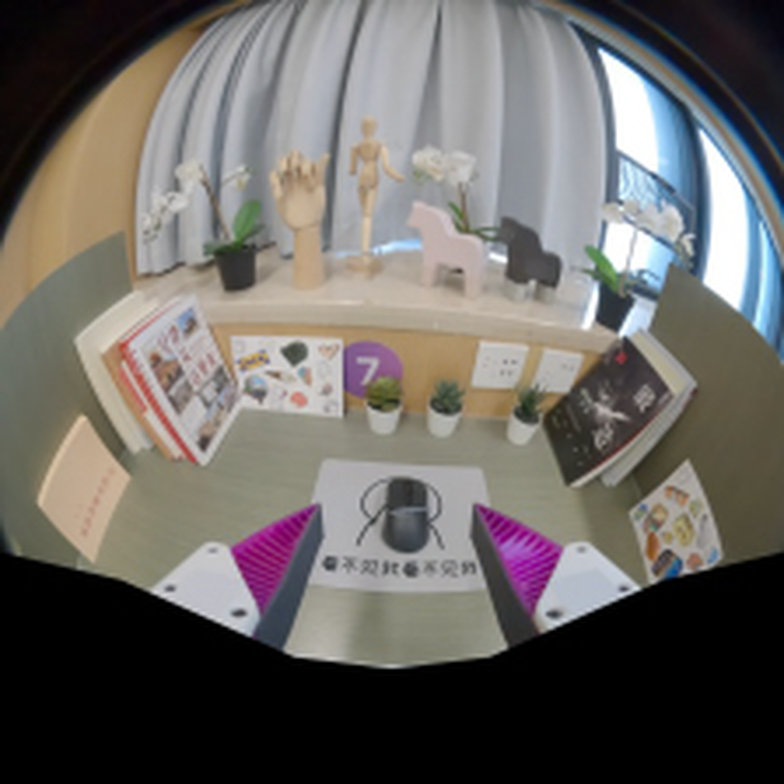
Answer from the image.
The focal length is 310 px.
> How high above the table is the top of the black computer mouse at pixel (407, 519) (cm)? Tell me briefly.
Its top is 4.5 cm up.
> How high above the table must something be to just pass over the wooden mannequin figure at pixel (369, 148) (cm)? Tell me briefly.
It reaches 49.9 cm.
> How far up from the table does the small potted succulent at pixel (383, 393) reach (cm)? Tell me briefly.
Its top is 9.4 cm up.
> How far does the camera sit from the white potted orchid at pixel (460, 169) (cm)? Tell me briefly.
I'd estimate 42.6 cm.
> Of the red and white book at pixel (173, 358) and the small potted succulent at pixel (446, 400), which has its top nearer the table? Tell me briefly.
It's the small potted succulent.
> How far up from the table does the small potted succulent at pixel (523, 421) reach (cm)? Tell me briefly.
I'd say 10.2 cm.
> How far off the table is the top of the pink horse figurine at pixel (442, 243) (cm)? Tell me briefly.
Its top is 34.1 cm up.
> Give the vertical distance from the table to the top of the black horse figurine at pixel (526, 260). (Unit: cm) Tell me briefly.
It reaches 33.7 cm.
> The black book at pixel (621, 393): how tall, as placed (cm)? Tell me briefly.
It's 20.3 cm tall.
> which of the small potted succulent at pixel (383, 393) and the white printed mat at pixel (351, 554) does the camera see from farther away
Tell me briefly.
That would be the small potted succulent.
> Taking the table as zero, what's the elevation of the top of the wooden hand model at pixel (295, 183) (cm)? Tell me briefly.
Its top is 42.3 cm up.
